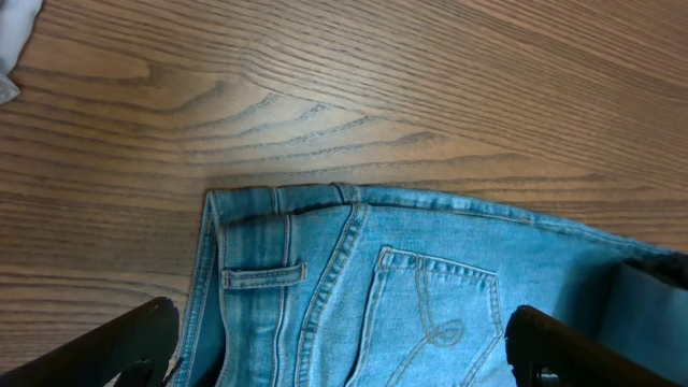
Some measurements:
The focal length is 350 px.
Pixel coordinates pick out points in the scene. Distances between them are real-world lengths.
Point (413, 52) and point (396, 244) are 13.2 cm apart.
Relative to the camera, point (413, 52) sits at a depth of 23.9 cm.
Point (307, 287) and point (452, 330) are 13.4 cm apart.
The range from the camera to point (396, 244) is 23.7 cm.
